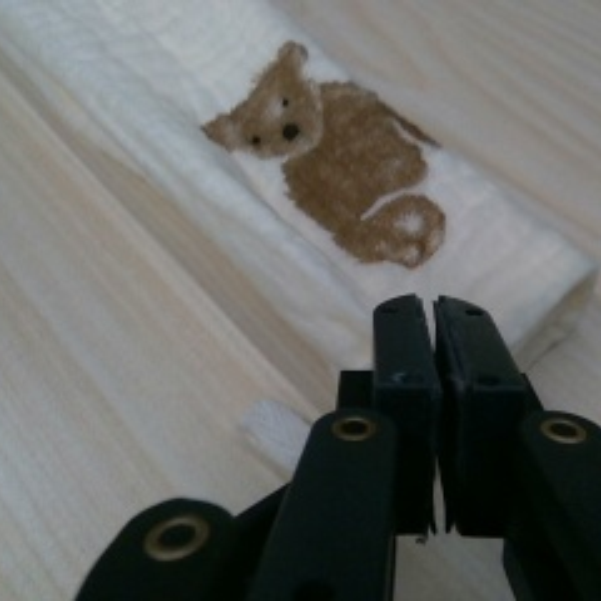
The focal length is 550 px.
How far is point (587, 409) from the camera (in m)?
0.127
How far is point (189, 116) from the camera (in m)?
0.147
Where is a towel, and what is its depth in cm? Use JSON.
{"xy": [351, 216], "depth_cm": 13.4}
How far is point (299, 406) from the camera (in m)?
0.126
